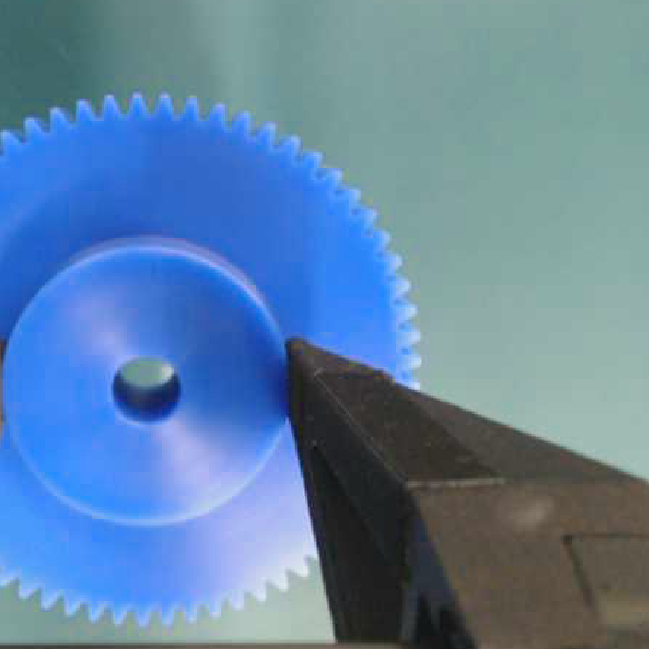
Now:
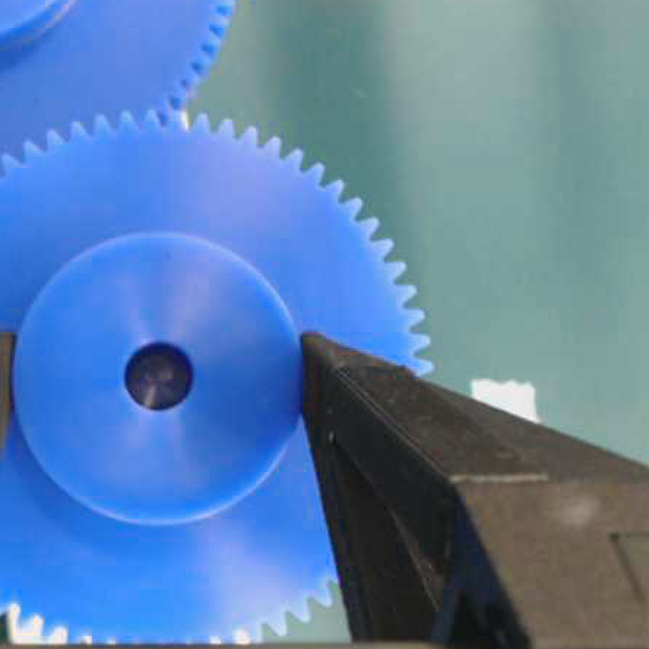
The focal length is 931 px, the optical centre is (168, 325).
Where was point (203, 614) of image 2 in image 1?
out of view
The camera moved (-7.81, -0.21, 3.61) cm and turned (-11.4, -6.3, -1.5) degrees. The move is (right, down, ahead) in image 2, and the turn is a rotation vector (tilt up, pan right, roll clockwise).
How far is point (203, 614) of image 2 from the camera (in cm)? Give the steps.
Match in image 1: out of view, so can't triangulate
Depth ≈ 15.2 cm
